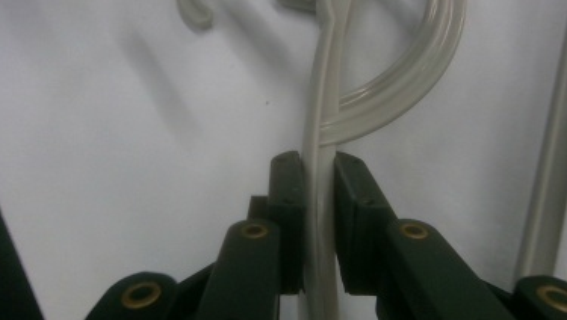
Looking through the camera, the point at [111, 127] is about 6.2 in away.
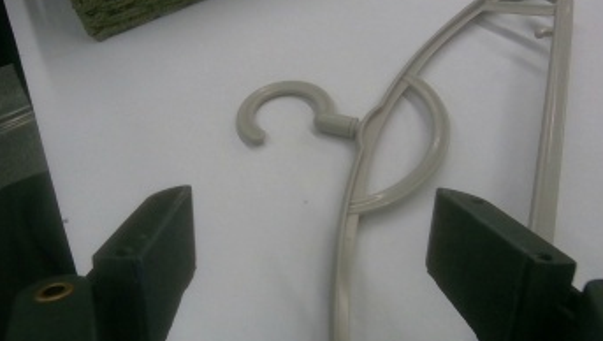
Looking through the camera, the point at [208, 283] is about 7.5 in away.
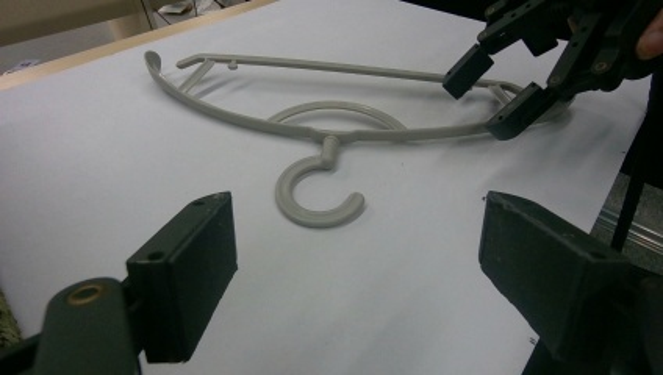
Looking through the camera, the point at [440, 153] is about 11.1 in away.
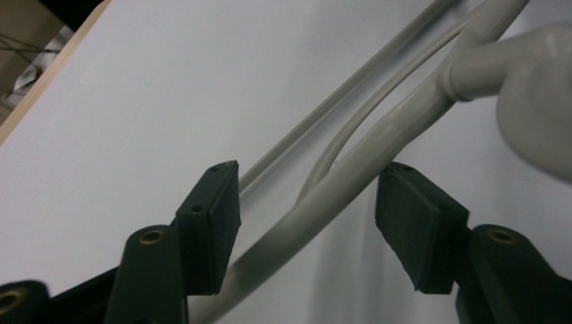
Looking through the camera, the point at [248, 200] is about 7.1 in away.
